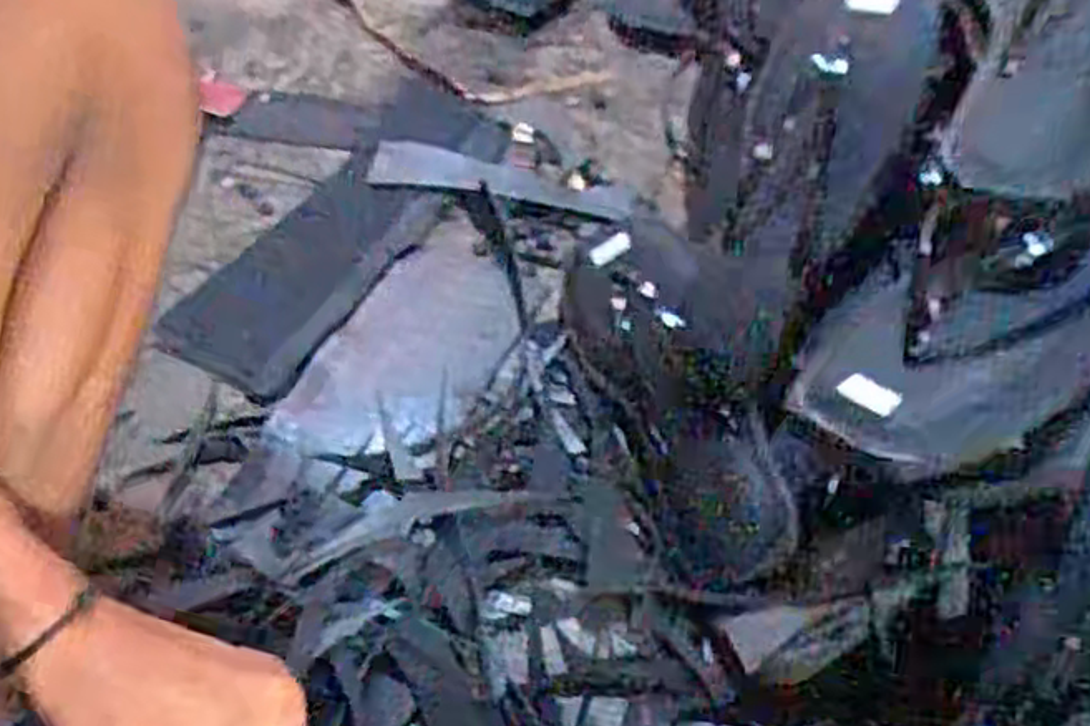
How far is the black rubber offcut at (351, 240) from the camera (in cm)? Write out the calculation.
Edges: (420, 82), (172, 356)
Physical span: about 25.3 cm
Span in pixels = sqrt((420 - 172)^2 + (356 - 82)^2) = 370 px
Focal length: about 1100 px
Distance = focal length * physical span / span in pixels = 1100 * 25.3 / 370 = 75.2 cm
